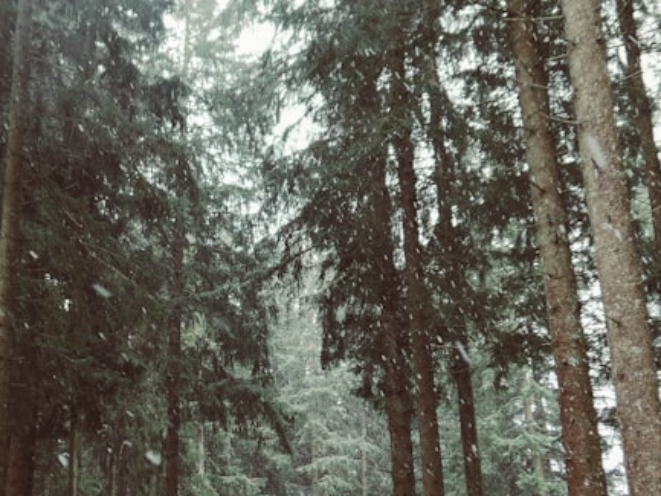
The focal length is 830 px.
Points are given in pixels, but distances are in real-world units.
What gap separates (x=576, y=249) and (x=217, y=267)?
337 inches

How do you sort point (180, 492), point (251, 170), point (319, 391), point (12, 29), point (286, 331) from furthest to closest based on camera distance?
1. point (286, 331)
2. point (319, 391)
3. point (180, 492)
4. point (251, 170)
5. point (12, 29)

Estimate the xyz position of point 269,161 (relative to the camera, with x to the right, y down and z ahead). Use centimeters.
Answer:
(-126, -171, 1625)

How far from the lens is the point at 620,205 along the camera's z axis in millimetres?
8396

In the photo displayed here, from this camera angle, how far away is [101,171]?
1503 cm

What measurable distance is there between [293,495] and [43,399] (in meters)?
21.3

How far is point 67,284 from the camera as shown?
14291 millimetres

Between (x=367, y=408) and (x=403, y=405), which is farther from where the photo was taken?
(x=367, y=408)

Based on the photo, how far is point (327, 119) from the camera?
51.5 ft

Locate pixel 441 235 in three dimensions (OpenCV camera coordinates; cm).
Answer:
(184, -22, 1514)

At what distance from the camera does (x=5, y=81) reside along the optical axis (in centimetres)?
1284

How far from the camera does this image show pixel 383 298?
1503 cm

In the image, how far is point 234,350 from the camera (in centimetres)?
1997

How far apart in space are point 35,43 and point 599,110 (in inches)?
393

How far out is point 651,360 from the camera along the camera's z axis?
8019 mm

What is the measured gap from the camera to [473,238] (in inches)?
619

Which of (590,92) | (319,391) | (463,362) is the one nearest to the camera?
(590,92)

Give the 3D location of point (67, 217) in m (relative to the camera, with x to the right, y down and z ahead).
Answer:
(-4.45, -0.51, 13.43)

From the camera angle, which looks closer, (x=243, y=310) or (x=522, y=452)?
(x=243, y=310)

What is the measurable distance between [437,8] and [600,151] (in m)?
4.52

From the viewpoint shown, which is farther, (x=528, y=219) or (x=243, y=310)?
(x=243, y=310)

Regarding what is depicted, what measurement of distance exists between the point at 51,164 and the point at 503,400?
61.4ft

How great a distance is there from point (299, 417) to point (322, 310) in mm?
15471
